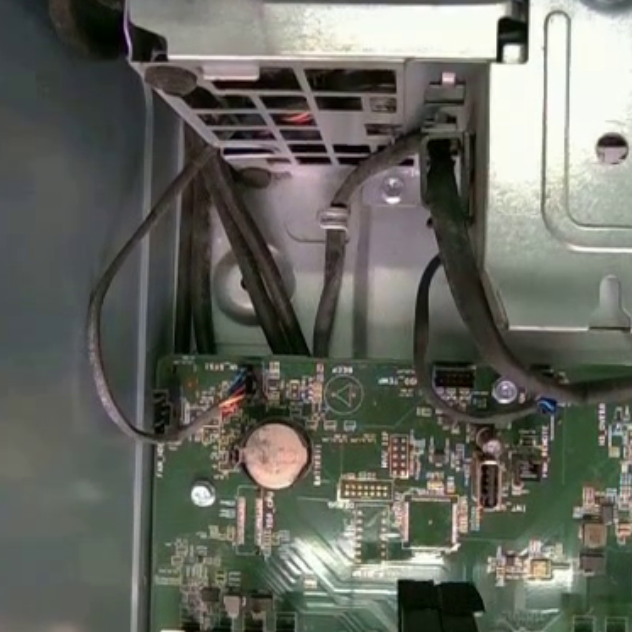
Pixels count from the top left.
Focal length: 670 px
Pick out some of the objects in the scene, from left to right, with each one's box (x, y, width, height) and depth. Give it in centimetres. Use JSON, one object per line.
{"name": "black cable", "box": [188, 183, 27, 171], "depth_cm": 22.8}
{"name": "silver screw", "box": [190, 480, 27, 28], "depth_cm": 21.1}
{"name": "black cable", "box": [205, 149, 105, 207], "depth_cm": 22.3}
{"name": "black cable", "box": [313, 134, 109, 224], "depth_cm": 22.8}
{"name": "silver screw", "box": [381, 176, 24, 29], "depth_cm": 22.4}
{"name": "black cable", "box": [413, 258, 124, 167], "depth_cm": 20.9}
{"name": "silver screw", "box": [491, 378, 29, 27], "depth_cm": 21.0}

